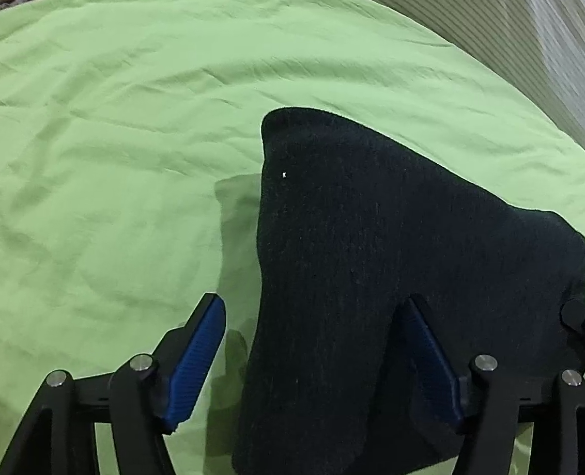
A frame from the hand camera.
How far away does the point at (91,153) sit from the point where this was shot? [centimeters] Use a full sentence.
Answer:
Measured from the camera, the point at (91,153) is 14.9 cm away.
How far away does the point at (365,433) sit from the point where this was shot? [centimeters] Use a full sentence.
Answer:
Measured from the camera, the point at (365,433) is 9.3 cm away.
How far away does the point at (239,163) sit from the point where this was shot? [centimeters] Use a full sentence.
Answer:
Measured from the camera, the point at (239,163) is 18.1 cm away.
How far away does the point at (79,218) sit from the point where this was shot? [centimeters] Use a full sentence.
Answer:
Measured from the camera, the point at (79,218) is 13.3 cm away.
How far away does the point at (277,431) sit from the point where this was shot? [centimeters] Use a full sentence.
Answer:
Measured from the camera, the point at (277,431) is 8.9 cm away.
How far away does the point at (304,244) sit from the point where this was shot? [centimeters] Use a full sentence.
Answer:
Measured from the camera, the point at (304,244) is 10.6 cm away.
